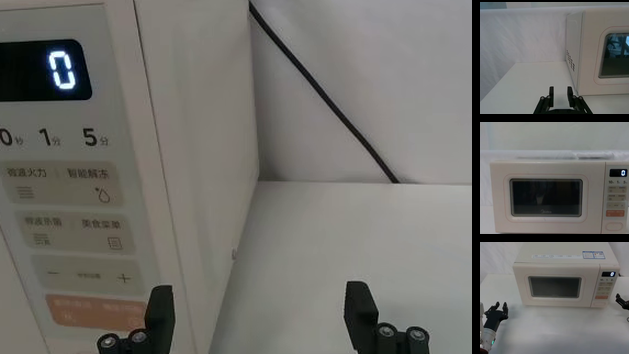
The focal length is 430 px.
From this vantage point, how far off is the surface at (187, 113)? 23.5 centimeters.
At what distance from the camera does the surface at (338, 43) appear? 42.8 centimeters.
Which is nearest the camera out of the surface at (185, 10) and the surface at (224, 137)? The surface at (185, 10).
